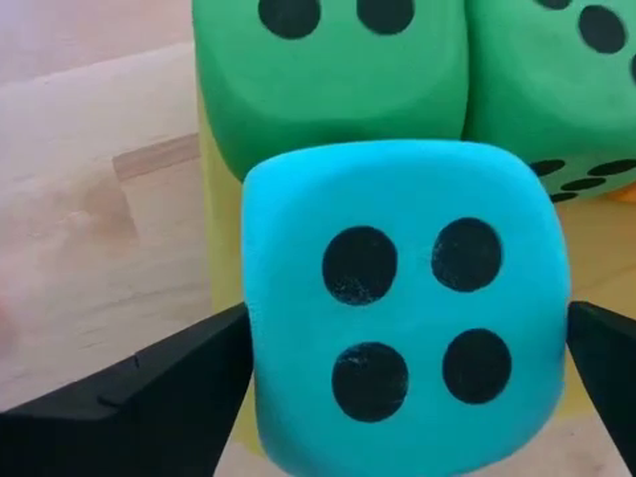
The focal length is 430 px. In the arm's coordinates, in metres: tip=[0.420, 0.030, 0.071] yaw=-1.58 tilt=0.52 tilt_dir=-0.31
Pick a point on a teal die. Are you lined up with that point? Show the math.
Teal die: at (400, 305)
Spot straight below the gripper: (417, 316)
Gap right in the picture ≈ -0.007 m
Gap up in the picture ≈ 0.003 m
Picture right, in the arm's axes = (cos(yaw), sin(yaw)) = (cos(-1.58), sin(-1.58)) = (-0.009, -1.000)
Picture up, in the arm's axes = (-sin(yaw), cos(yaw)) = (1.000, -0.009)
Move = gap right · picture right + gap up · picture up = -0.007 · (-0.009, -1.000) + 0.003 · (1.000, -0.009) = (0.003, 0.007) m
Target = tip + move = (0.420, 0.030) + (0.003, 0.007) = (0.423, 0.037) m
Length of the move = √(0.003² + 0.007²) = 0.008 m
Lined up (within 0.02 m)? 0.008 < 0.02, so yes
